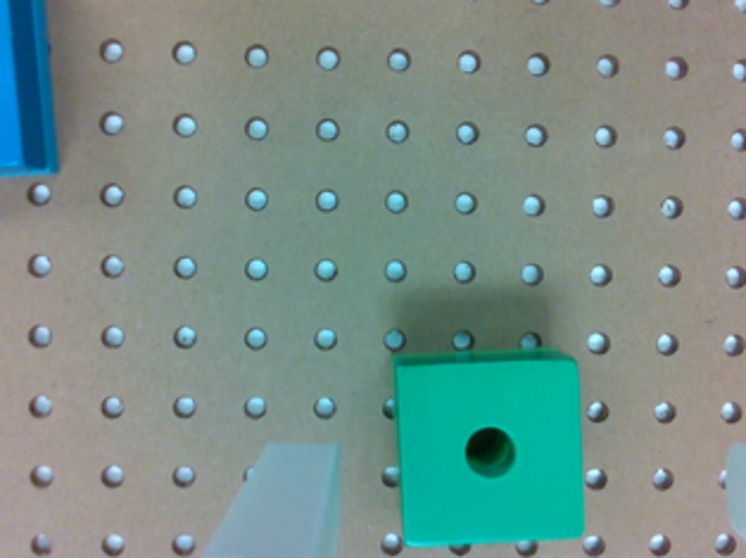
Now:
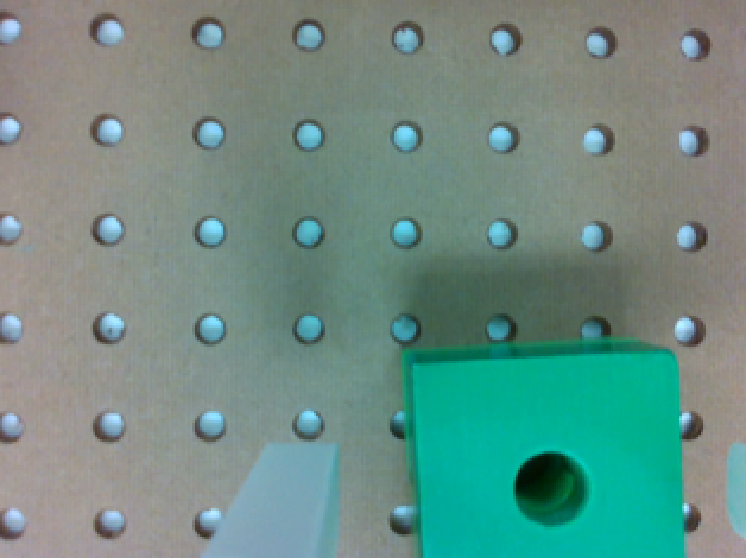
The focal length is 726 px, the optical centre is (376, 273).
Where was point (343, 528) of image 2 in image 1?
[348, 481]
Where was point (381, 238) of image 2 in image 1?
[377, 274]
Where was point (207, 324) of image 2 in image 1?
[253, 334]
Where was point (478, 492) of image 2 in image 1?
[440, 453]
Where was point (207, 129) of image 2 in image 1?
[255, 196]
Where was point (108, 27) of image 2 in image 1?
[185, 124]
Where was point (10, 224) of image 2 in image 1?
[115, 262]
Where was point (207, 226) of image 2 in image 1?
[254, 265]
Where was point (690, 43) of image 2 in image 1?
[602, 136]
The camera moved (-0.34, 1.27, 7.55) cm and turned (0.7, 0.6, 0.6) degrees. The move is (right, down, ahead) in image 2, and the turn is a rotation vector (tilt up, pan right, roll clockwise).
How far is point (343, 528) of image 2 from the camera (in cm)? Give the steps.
In image 1: (348, 481)
Lens distortion: small
Without the rotation = (348, 481) rotated by (-0.7, -0.6, -0.6) degrees = (343, 491)
Parallax in y = 491 - 528 = -37 px
Pixels from centre = 491 - 273 = 218 px
Depth = (focal length · move down - pixels from centre · move ahead) / parallax = (726 · 1.27 - 218 · 7.55) / (-37) = (922.02 - 1645.9) / (-37) = -723.88 / (-37) = 19.6 cm
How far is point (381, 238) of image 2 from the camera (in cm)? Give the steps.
In image 1: (377, 274)
Lens distortion: small
Without the rotation = (377, 274) rotated by (-0.7, -0.6, -0.6) degrees = (369, 283)
Parallax in y = 283 - 238 = 45 px
Pixels from centre = 283 - 273 = 10 px
Depth = (focal length · move down - pixels from centre · move ahead) / parallax = (726 · 1.27 - 10 · 7.55) / 45 = (922.02 - 75.5) / 45 = 846.52 / 45 = 18.8 cm
